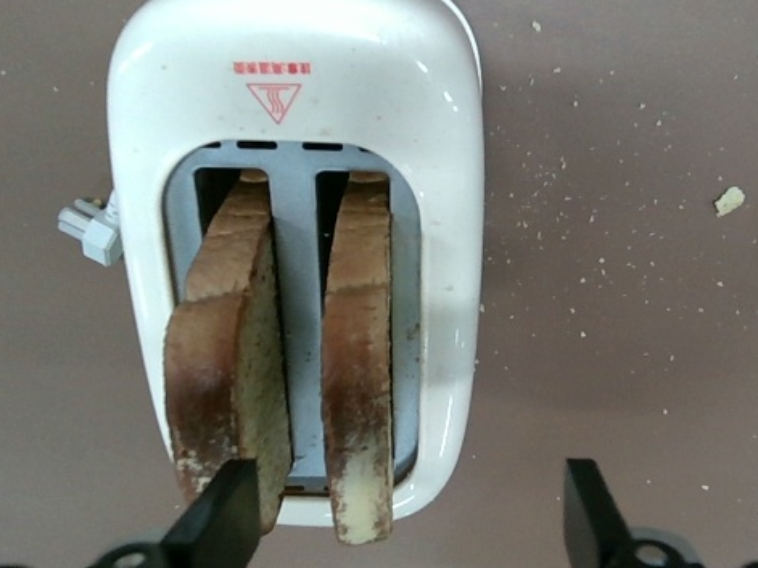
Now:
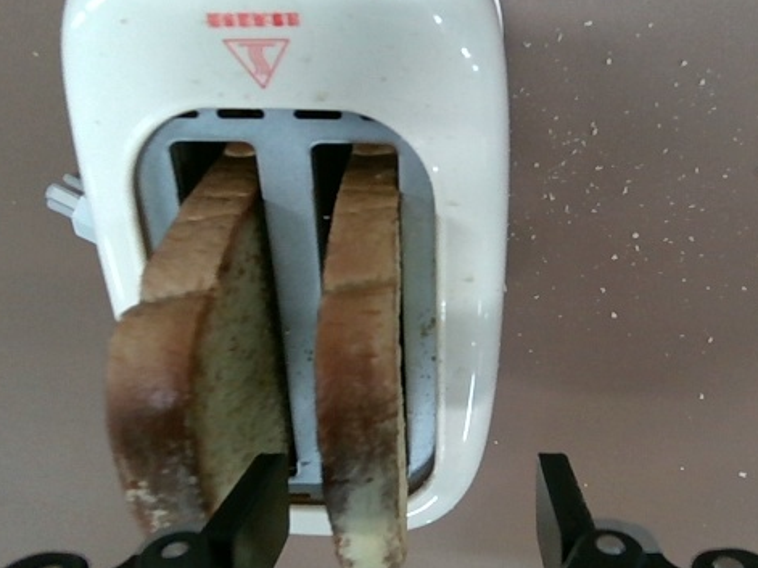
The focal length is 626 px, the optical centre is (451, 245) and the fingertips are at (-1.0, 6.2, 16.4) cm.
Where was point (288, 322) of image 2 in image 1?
[291, 327]
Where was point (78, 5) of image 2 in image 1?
[123, 54]
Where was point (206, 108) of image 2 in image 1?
[228, 140]
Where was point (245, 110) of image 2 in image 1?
[261, 142]
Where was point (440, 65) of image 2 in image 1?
[426, 106]
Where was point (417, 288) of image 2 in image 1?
[404, 297]
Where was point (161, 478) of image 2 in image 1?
[208, 448]
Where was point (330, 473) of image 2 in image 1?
[331, 443]
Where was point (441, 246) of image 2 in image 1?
[425, 260]
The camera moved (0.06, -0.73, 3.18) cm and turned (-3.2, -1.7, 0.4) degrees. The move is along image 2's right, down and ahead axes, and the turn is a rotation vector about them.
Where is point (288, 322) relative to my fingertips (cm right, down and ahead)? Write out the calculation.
Same point in image 1: (291, 327)
Lens distortion: small
Corrected for the turn = (291, 327) rotated by (3.2, 1.7, -0.4) degrees = (312, 292)
Parallax in y = 292 - 322 = -30 px
Pixels from centre = 292 - 245 = 47 px
Depth = (focal length · move down - pixels from centre · move ahead) / parallax = (626 · (-0.73) - 47 · 3.18) / (-30) = (-456.98 - 149.46) / (-30) = -606.44 / (-30) = 20.2 cm
Right of the camera = (x - centre x) · depth / focal length = (288 - 451) · 20.2 / 626 = -5.3 cm
Down from the camera = (y - centre y) · depth / focal length = (322 - 245) · 20.2 / 626 = 2.5 cm
From the fingertips = (right, down, depth) - fingertips = (-5.3, 2.5, 20.2) - (-1.0, 6.2, 16.4) = (-4.3, -3.7, 3.8) cm
Between the fingers? no
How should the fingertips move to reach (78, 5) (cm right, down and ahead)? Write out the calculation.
Same point in image 1: (123, 54)
Lens distortion: small
Corrected for the turn = (123, 54) rotated by (3.2, 1.7, -0.4) degrees = (139, 21)
Parallax in x = 139 - 78 = 61 px
Pixels from centre = 139 - 451 = -312 px
Depth = (focal length · move right - pixels from centre · move ahead) / parallax = (626 · 0.06 - (-312) · 3.18) / 61 = (37.56 - (-992.16)) / 61 = 1029.72 / 61 = 16.9 cm
Right of the camera = (x - centre x) · depth / focal length = (78 - 451) · 16.9 / 626 = -10.1 cm
Down from the camera = (y - centre y) · depth / focal length = (5 - 245) · 16.9 / 626 = -6.5 cm
From the fingertips = (right, down, depth) - fingertips = (-10.1, -6.5, 16.9) - (-1.0, 6.2, 16.4) = (-9.1, -12.7, 0.5) cm
Between the fingers? no
